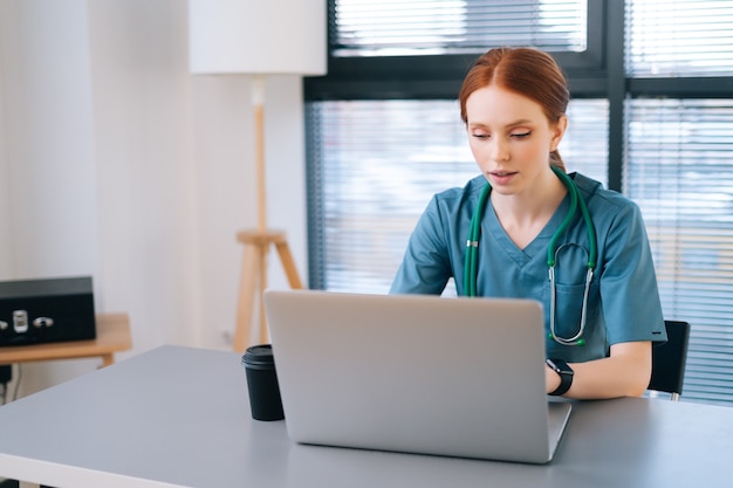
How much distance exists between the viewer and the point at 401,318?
4.01 ft

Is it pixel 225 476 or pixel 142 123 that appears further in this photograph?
pixel 142 123

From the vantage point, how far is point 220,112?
10.8 ft

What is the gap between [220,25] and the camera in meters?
2.78

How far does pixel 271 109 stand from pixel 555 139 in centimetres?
164

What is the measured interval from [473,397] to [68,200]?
6.53 ft

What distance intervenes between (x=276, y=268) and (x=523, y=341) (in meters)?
2.23

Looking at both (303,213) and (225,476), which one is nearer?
(225,476)

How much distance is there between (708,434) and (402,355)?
472 mm

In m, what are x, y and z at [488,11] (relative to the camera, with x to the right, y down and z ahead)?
(0.37, -0.71, 2.99)

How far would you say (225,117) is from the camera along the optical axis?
10.9ft

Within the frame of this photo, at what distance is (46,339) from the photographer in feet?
8.28

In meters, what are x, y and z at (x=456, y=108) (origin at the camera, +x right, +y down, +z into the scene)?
(0.28, -0.43, 3.10)

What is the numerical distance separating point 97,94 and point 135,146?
25 cm

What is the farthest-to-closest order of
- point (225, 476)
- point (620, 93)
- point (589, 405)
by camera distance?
point (620, 93)
point (589, 405)
point (225, 476)

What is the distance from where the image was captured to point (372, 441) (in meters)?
1.33

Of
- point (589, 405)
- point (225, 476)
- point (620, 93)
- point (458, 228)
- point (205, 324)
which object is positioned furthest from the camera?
point (205, 324)

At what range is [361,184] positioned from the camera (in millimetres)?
3279

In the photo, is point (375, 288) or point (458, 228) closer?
point (458, 228)

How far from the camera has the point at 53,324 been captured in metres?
2.52

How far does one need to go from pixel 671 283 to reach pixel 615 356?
1355 mm

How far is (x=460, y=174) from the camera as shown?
10.2 ft

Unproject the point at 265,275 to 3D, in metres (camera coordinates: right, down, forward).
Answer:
(-0.32, 0.10, 3.05)
